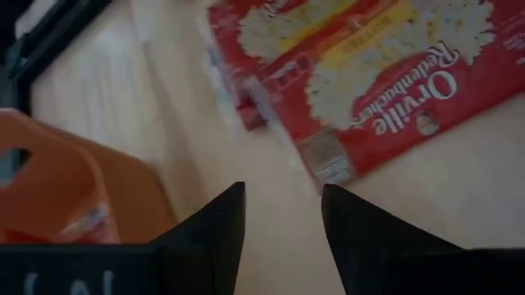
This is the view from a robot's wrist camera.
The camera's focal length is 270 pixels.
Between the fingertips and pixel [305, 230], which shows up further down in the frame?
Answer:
pixel [305, 230]
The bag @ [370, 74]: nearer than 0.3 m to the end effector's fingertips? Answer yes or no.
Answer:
yes
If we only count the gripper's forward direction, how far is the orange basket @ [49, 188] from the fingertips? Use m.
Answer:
0.127
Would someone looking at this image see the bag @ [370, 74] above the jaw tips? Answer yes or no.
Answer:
yes
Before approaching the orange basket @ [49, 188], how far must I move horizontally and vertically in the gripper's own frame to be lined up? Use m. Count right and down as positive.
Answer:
[-0.217, 0.066]
